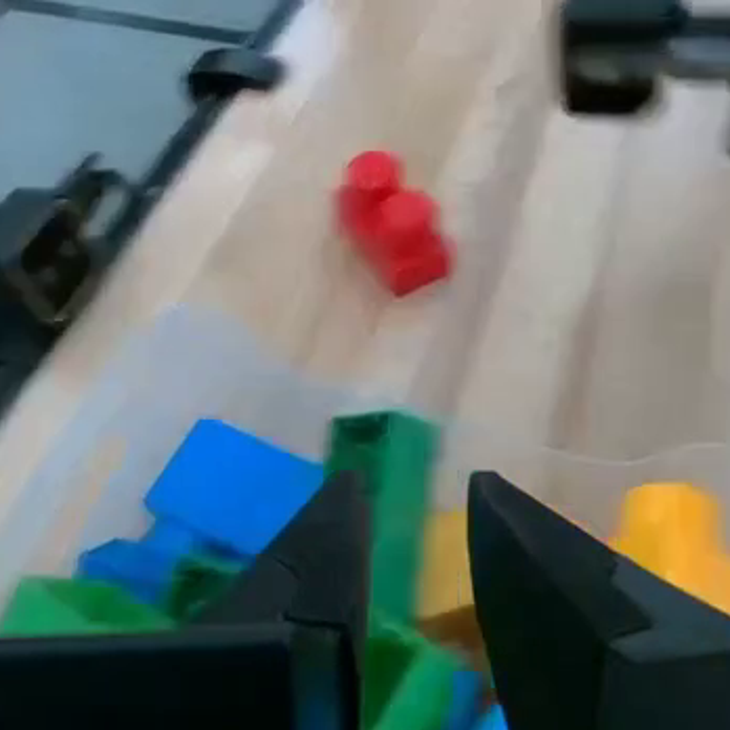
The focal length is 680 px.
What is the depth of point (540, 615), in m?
0.07
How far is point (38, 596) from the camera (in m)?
0.17
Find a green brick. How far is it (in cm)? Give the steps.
Pixel: (55, 607)
Edges: (7, 607), (152, 607)
Apparent size = 152 - 7 = 145 px
Physical size ≈ 3.6 cm
Depth = focal length · physical size / apparent size = 680 · 3.6 / 145 = 16.9 cm
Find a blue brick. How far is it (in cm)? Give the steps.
Pixel: (233, 489)
Edges: (210, 540), (256, 439)
Apparent size = √((256 - 210)² + (540 - 439)²) = 111 px
Physical size ≈ 3.7 cm
Depth = focal length · physical size / apparent size = 680 · 3.7 / 111 = 22.7 cm
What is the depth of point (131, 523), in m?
0.26
